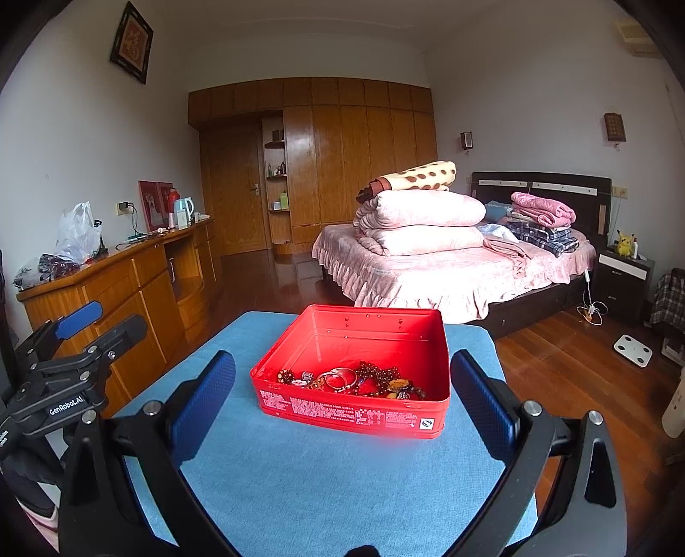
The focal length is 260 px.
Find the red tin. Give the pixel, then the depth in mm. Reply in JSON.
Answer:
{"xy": [355, 411], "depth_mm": 276}

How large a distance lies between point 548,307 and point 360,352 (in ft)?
5.169

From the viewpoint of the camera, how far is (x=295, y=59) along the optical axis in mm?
2700

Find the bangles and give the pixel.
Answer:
[338,378]

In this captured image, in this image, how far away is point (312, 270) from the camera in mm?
2958

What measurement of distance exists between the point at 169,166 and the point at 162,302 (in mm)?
1957

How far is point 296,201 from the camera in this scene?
3.391 m

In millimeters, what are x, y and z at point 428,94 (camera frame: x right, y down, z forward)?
(1367, -2968, 3264)

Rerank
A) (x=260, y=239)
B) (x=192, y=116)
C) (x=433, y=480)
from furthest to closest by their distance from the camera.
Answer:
(x=260, y=239), (x=192, y=116), (x=433, y=480)

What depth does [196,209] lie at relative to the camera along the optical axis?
10.485 ft

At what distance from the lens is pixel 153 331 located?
1016 mm

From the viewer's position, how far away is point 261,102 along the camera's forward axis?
2.838 meters

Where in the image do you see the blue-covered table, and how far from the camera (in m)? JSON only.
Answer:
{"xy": [299, 479], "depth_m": 0.224}

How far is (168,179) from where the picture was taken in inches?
87.10

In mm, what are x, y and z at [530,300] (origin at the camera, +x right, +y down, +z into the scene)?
(1083, 114, 1237)

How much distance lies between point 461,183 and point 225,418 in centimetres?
376.6

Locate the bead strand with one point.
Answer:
(380, 375)

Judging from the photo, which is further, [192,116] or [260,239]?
[260,239]

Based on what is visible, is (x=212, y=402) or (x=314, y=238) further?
(x=314, y=238)

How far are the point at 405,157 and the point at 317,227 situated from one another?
5.503ft

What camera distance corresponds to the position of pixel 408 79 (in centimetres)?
312.3
